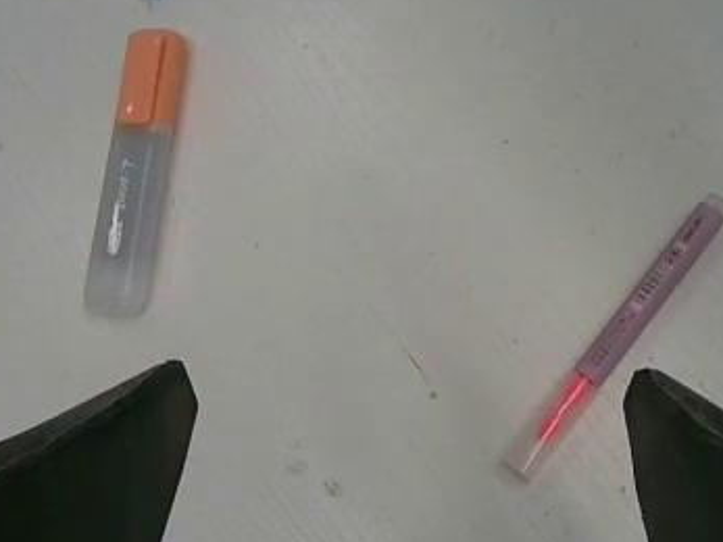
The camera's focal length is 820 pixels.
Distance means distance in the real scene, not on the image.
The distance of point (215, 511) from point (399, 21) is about 0.202m.
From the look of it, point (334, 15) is 0.341m from the camera.
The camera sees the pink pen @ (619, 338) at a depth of 0.271m.
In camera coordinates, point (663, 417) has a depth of 0.125m.
